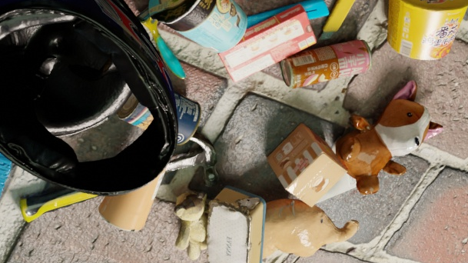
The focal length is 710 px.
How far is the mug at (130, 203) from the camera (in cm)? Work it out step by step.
Opposite edges: (99, 205), (164, 175)
True span across the view ≈ 11.2 cm
Span in pixels = sqrt((164 - 99)^2 + (205 - 175)^2) = 72 px
Distance = focal length * true span / span in pixels = 710 * 11.2 / 72 = 110.4 cm
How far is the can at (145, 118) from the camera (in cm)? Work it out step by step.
Opposite edges: (127, 99), (197, 127)
True span across the view ≈ 11.7 cm
Span in pixels = sqrt((197 - 127)^2 + (127 - 99)^2) = 75 px
Distance = focal length * true span / span in pixels = 710 * 11.7 / 75 = 110.8 cm
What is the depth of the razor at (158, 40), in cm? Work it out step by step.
Opposite edges: (144, 10), (182, 79)
True span across the view ≈ 12.0 cm
Span in pixels = sqrt((182 - 144)^2 + (79 - 10)^2) = 79 px
Distance = focal length * true span / span in pixels = 710 * 12.0 / 79 = 107.8 cm
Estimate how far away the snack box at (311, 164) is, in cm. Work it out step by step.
Opposite edges: (297, 125), (346, 191)
True span across the view ≈ 14.5 cm
Span in pixels = sqrt((346 - 297)^2 + (191 - 125)^2) = 82 px
Distance = focal length * true span / span in pixels = 710 * 14.5 / 82 = 125.5 cm
